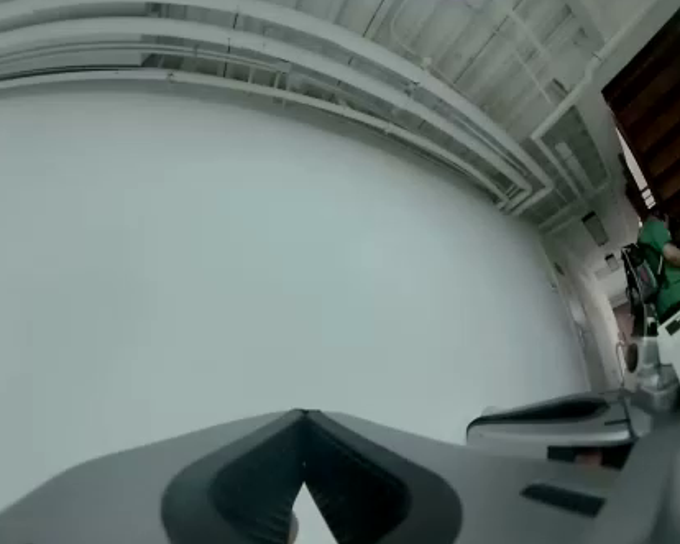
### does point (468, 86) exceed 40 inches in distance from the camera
Yep

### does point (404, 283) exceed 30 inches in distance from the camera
Yep

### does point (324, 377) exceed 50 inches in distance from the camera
Nope

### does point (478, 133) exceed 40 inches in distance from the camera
Yep

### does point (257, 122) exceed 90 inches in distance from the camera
Nope

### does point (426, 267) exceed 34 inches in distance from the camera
Yep

